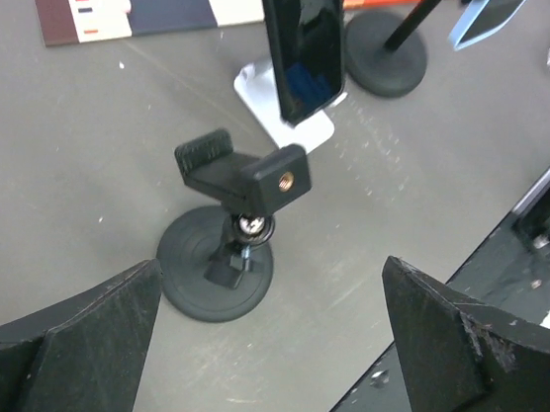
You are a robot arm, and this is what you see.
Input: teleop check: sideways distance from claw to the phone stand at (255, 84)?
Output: Estimate: 0.017m to the left.
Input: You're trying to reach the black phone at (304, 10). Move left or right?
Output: Hmm, right.
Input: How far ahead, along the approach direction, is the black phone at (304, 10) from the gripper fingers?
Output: 0.232m more.
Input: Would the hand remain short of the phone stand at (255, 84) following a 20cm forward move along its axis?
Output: yep
